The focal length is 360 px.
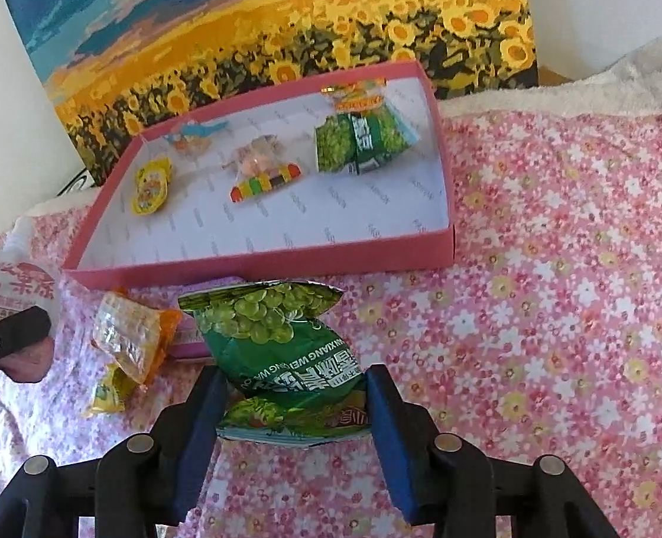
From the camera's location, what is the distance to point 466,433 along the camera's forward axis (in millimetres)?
139

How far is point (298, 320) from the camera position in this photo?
0.120 m

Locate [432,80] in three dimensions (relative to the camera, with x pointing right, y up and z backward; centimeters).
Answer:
(8.8, 15.7, -26.7)

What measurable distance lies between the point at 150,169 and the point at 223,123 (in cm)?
7.8

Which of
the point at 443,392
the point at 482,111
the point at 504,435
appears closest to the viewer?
the point at 504,435

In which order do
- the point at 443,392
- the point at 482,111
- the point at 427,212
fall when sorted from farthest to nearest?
the point at 482,111
the point at 427,212
the point at 443,392

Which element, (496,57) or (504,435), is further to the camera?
(496,57)

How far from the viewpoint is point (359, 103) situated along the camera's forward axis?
0.794ft

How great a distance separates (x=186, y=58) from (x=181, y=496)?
33.2 centimetres

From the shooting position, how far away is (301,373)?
11.1 centimetres

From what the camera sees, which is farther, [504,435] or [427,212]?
[427,212]

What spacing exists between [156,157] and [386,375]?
1.071ft

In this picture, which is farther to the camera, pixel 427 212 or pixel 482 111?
pixel 482 111

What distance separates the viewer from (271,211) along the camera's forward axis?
9.37 inches

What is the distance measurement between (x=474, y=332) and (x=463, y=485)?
0.361ft

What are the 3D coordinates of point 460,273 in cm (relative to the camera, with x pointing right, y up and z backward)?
(6.8, -0.2, -18.3)

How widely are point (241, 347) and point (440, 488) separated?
76 mm

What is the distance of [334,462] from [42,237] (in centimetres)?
38.9

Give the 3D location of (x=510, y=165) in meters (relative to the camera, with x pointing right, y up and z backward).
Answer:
(0.113, 0.064, -0.201)

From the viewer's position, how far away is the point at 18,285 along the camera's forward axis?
144mm

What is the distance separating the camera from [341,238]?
0.210 m

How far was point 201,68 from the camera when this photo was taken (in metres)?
0.278

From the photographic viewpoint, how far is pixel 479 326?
16.4 centimetres
